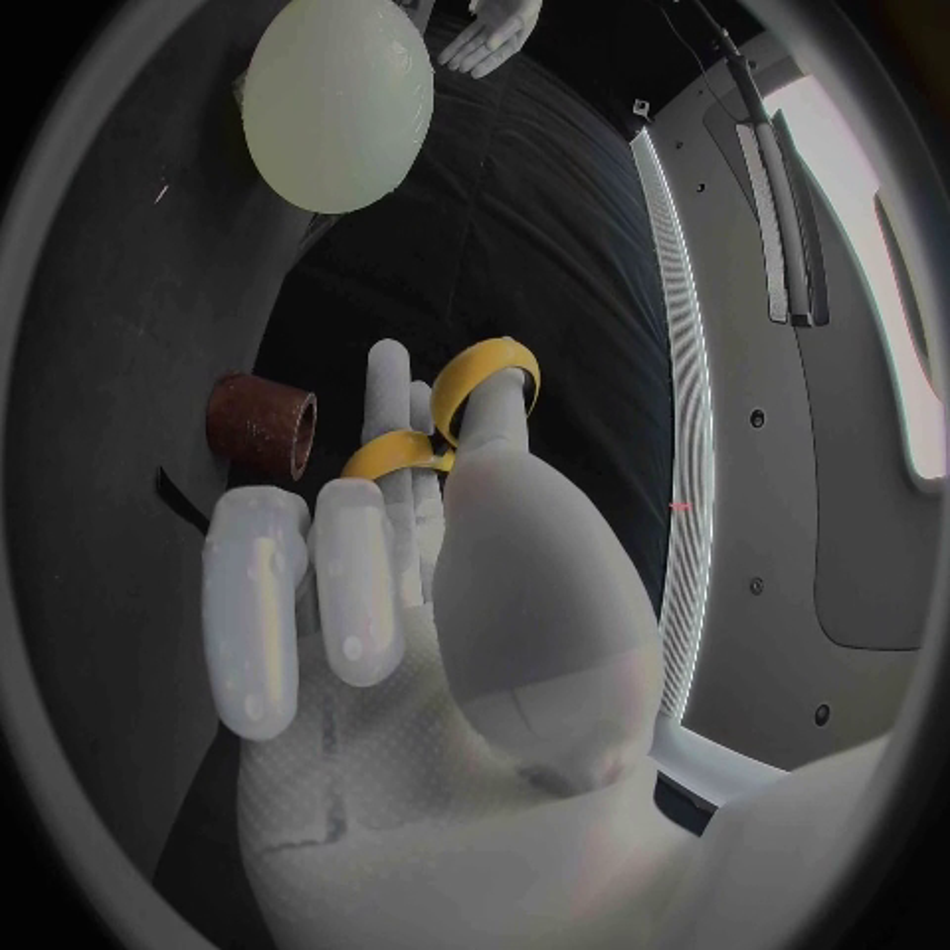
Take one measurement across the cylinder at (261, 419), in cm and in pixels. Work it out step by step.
True size: about 7.6 cm
Edges: (248, 466), (272, 382)
Size in the image = sqrt((272 - 248)^2 + (466 - 382)^2) = 87 px
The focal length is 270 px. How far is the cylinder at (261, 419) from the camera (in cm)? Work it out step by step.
Depth = focal length * true size / size in the image = 270 * 7.6 / 87 = 23.6 cm
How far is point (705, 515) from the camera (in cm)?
102.3
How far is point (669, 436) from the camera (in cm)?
122.7
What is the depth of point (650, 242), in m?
1.318
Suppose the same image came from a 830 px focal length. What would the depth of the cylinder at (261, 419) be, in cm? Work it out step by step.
Depth = focal length * true size / size in the image = 830 * 7.6 / 87 = 72.5 cm
